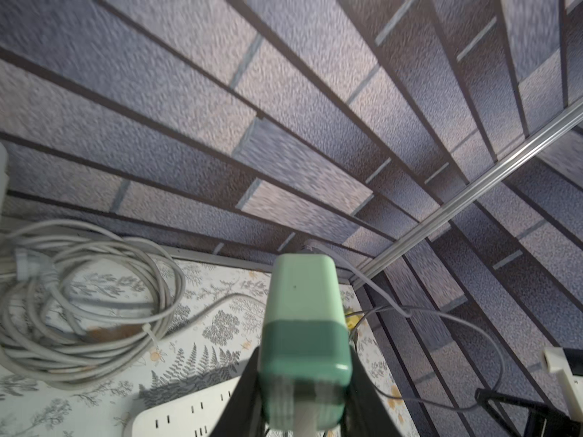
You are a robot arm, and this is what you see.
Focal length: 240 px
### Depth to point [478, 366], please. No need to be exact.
61 cm

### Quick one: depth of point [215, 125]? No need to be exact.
37 cm

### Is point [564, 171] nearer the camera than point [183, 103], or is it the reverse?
point [183, 103]

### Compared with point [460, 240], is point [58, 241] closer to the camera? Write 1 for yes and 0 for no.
1

